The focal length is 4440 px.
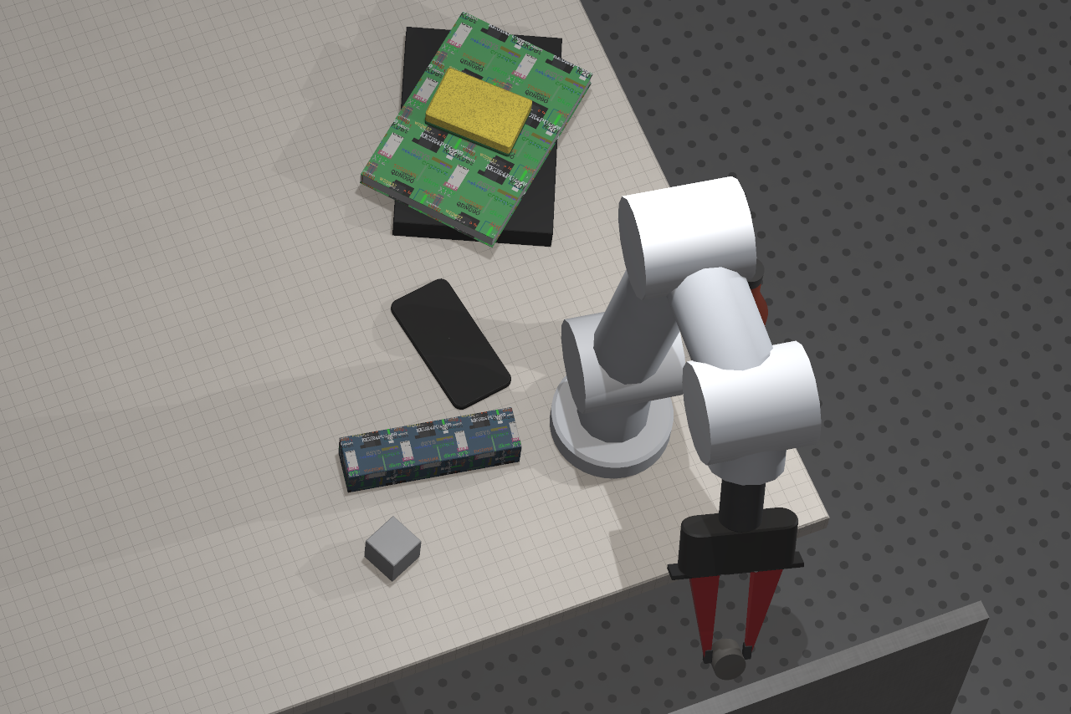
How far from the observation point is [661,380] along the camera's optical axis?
465.3 centimetres

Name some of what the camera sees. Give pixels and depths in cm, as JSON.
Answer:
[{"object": "phone", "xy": [450, 344], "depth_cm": 485.4}, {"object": "book", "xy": [463, 167], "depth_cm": 490.5}]

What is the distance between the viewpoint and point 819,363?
5688 millimetres

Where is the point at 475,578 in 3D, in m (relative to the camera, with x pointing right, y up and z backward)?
(-0.064, -0.236, -4.738)

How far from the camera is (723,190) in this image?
4243 millimetres

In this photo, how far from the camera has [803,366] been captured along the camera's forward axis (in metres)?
4.239

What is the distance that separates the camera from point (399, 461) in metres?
4.751

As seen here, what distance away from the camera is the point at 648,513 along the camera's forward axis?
4787 mm

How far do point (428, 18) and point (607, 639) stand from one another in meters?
0.881

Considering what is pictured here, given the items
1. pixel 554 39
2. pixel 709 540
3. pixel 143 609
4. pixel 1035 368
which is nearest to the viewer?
pixel 709 540

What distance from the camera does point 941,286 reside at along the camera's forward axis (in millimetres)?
5752

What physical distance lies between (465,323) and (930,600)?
95.0cm

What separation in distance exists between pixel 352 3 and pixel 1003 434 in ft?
3.693

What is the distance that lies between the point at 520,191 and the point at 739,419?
0.747m

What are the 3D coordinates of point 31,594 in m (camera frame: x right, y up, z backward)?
(-0.533, -0.251, -4.693)

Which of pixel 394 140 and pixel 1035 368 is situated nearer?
pixel 394 140

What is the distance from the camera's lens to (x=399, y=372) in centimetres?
484.3

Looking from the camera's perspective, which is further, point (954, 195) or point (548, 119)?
point (954, 195)
